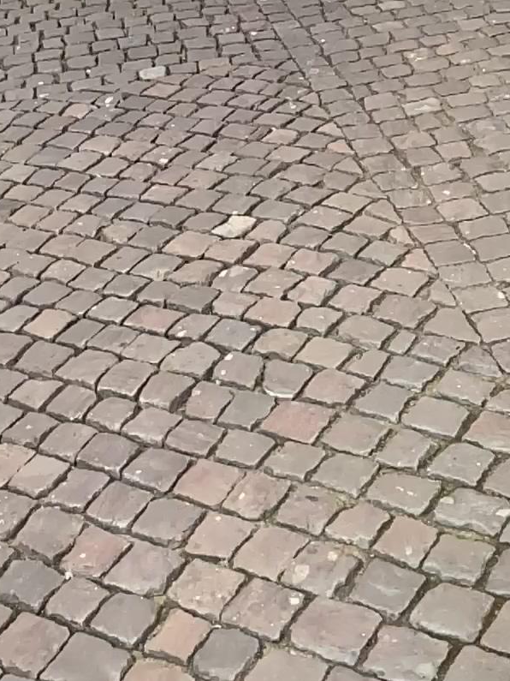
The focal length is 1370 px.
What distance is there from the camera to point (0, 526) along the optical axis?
2.41 meters

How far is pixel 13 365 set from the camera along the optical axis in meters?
2.87

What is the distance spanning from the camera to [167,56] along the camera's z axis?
4.46m

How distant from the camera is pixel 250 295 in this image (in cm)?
300

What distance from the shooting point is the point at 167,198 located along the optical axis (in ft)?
11.4

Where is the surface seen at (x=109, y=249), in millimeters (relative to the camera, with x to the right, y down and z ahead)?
(-348, -215, 3265)

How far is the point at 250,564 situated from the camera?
225cm

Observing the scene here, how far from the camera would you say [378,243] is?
315cm

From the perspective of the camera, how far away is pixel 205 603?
7.18 feet

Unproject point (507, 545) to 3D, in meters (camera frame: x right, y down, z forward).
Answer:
(0.39, 0.31, 2.22)

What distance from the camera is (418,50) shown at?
425cm

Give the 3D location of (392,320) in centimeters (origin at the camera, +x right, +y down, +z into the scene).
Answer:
(28, -4, 285)
